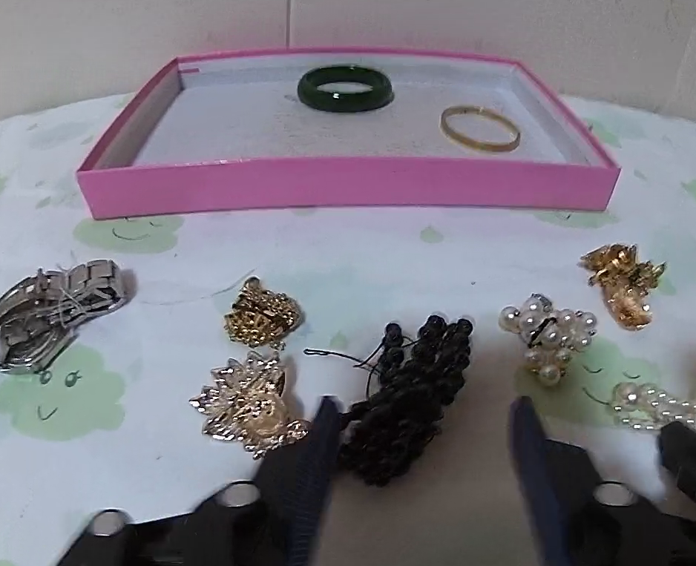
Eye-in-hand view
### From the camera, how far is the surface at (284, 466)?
The camera is 0.089 m from the surface at (284, 466).

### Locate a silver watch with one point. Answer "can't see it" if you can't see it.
(49, 313)

